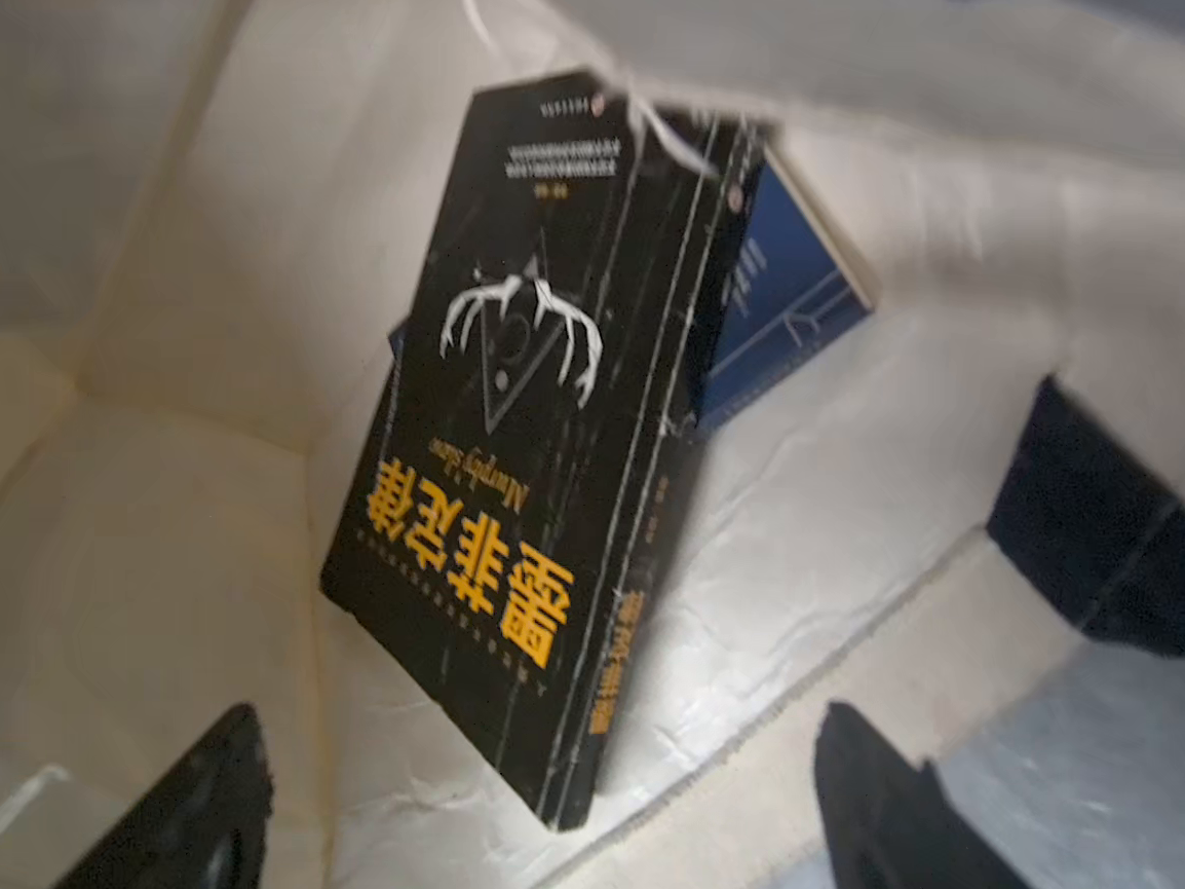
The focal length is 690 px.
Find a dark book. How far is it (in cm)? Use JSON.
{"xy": [526, 469], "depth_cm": 22.5}
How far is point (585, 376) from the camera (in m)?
0.21
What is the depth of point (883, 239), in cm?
18.3
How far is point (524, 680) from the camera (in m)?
0.21
